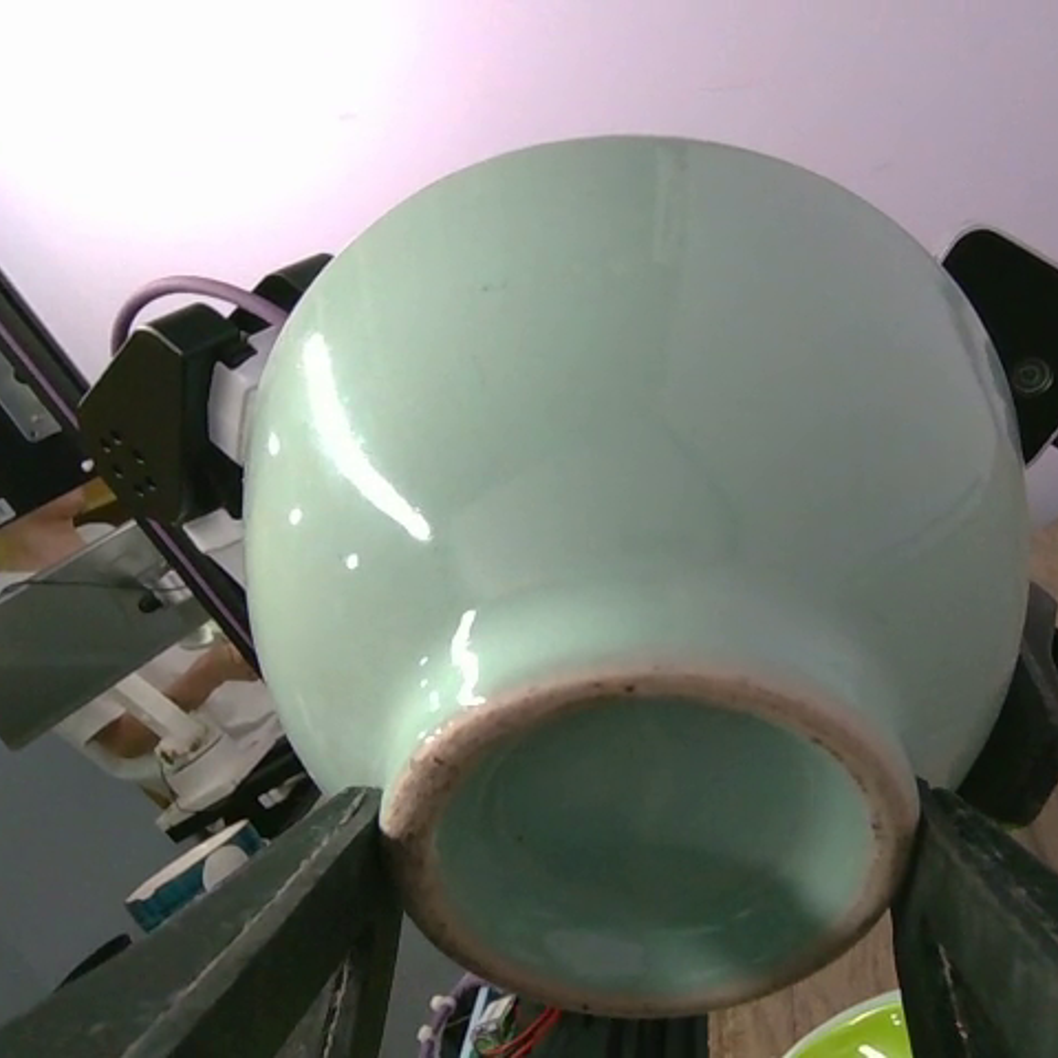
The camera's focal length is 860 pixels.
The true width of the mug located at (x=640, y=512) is 8.9 centimetres.
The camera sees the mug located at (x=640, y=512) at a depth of 7.5 centimetres.
